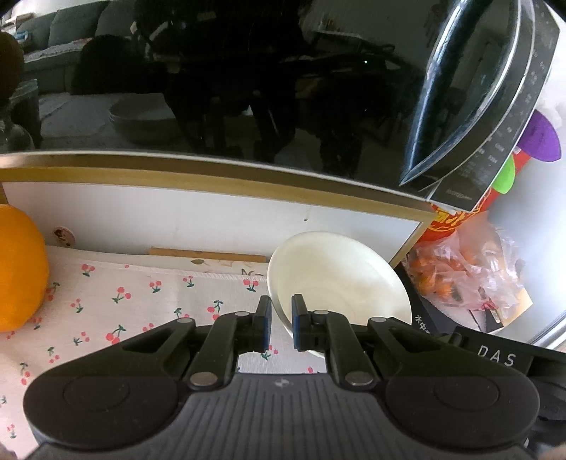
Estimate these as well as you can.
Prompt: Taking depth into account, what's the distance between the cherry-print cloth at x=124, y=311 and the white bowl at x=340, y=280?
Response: approx. 0.181m

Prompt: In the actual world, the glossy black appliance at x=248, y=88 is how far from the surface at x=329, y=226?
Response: approx. 0.177m

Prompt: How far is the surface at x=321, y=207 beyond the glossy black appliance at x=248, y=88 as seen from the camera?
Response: approx. 0.129m

